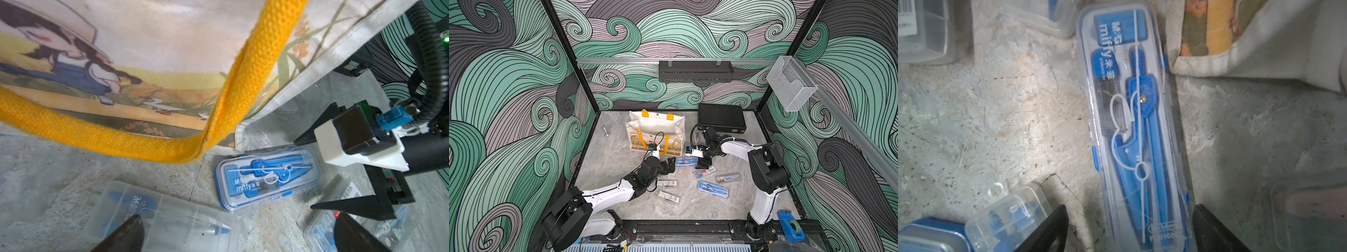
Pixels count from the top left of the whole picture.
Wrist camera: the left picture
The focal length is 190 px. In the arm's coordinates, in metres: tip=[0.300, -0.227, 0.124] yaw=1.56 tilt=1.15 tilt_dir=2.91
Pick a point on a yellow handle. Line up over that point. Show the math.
Yellow handle: pixel (265, 36)
Where the gripper would land: (185, 238)
Gap right in the picture ≈ -0.021 m, ignoring height (the point only appears right of the landing spot because of the viewpoint)
Gap up in the picture ≈ 0.042 m
Picture right, in the arm's axes = (cos(yaw), sin(yaw)) = (cos(1.56), sin(1.56)) = (0.011, 1.000)
Picture up, in the arm's axes = (-sin(yaw), cos(yaw)) = (-1.000, 0.011)
Move = gap right × picture right + gap up × picture up = -0.021 × (0.011, 1.000) + 0.042 × (-1.000, 0.011) = (-0.042, -0.021) m
New position = tip + move = (0.300, -0.227) + (-0.042, -0.021) = (0.258, -0.248) m
Length of the move = √((-0.042)² + (-0.021)²) = 0.047 m
Lined up before moving (within 0.02 m)? 0.047 ≥ 0.02, so no
